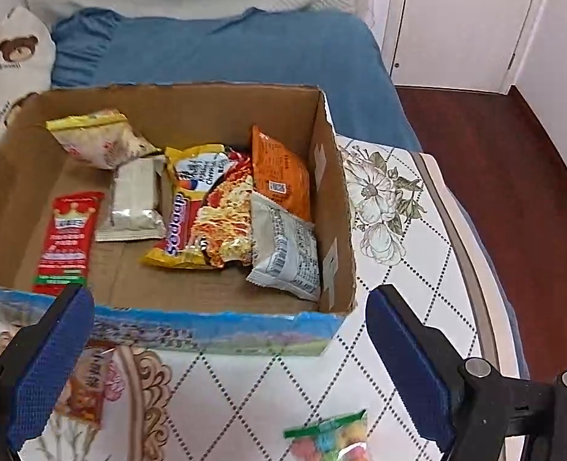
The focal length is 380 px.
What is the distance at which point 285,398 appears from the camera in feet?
1.01

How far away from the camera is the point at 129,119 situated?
39.4 centimetres

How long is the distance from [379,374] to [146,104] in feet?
1.21

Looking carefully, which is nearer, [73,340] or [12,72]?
[73,340]

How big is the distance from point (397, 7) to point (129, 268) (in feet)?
5.72

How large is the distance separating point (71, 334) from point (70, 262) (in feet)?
0.98

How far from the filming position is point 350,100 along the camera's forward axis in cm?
107.7

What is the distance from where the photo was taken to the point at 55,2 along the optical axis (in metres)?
1.21

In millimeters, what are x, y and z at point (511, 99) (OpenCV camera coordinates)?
(1461, -748, 1954)

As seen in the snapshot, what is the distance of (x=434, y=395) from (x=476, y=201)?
5.389 ft

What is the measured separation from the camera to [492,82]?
192.0cm

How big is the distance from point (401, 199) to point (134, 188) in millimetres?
312

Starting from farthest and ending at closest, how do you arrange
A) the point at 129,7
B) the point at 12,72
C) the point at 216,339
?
the point at 129,7 > the point at 12,72 > the point at 216,339

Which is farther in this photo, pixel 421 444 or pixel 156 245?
pixel 156 245

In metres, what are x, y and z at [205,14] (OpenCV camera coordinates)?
(-0.306, -0.901, 1.372)

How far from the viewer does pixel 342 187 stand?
12.05 inches

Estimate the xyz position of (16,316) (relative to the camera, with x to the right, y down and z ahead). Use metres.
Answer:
(-0.239, 0.088, 0.277)

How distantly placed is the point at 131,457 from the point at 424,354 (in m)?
0.30

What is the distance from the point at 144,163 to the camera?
0.41 metres

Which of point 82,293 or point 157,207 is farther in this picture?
point 157,207

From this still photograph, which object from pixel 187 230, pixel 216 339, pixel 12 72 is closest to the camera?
pixel 216 339

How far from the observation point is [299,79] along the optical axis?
1.13 meters

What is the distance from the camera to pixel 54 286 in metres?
0.32
